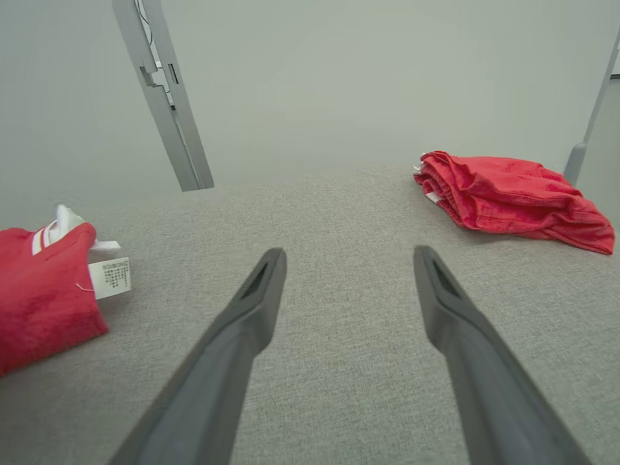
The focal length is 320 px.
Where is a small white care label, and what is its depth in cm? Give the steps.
Pixel: (110, 276)
Endpoints: (108, 260), (115, 295)
Apparent span = sqrt((115 - 108)^2 + (295 - 260)^2) = 36 px
Physical span: about 2.8 cm
Depth = focal length * physical span / apparent span = 320 * 2.8 / 36 = 24.9 cm
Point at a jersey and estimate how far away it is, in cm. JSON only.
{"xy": [20, 303], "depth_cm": 20.0}
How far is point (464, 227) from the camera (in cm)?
30.4
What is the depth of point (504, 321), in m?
0.223
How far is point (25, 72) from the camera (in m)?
0.564
